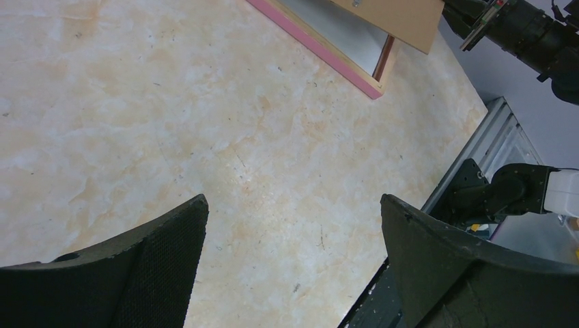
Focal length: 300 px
[request] Which one's further back, the spot at pixel (27, 251) or the spot at pixel (174, 121)?
[reply] the spot at pixel (174, 121)
[request] Which one's further back, the spot at pixel (256, 241) or the spot at pixel (421, 229)?
[reply] the spot at pixel (256, 241)
[request] Which one's further back, the spot at pixel (112, 162) or the spot at pixel (194, 76)?
[reply] the spot at pixel (194, 76)
[request] For this image, determine the depth of the spot at pixel (199, 167).
[reply] 326 mm
[request] From the spot at pixel (27, 251), how far is the spot at pixel (194, 76)?
[reply] 229 mm
[request] Taking depth into account, what's the distance between the spot at pixel (256, 241) and the spot at pixel (421, 229)?
[reply] 264 mm
